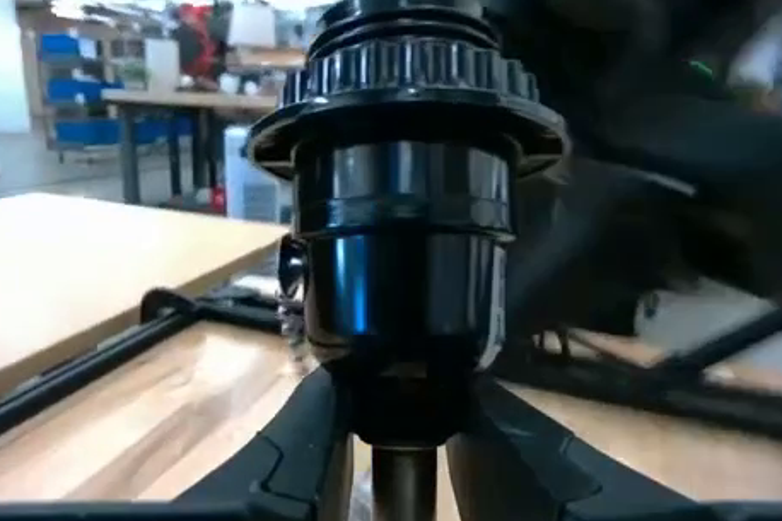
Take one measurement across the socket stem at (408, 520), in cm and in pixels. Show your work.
Physical size: about 1.1 cm
Opposite edges: (373, 520), (434, 520)
Apparent size = 434 - 373 = 61 px
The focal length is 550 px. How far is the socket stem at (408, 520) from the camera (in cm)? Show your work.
Depth = focal length * physical size / apparent size = 550 * 1.1 / 61 = 9.9 cm
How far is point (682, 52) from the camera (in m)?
0.189
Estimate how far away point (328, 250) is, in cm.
9.3
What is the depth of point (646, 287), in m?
0.182
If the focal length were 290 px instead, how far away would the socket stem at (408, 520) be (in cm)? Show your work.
Depth = focal length * physical size / apparent size = 290 * 1.1 / 61 = 5.2 cm
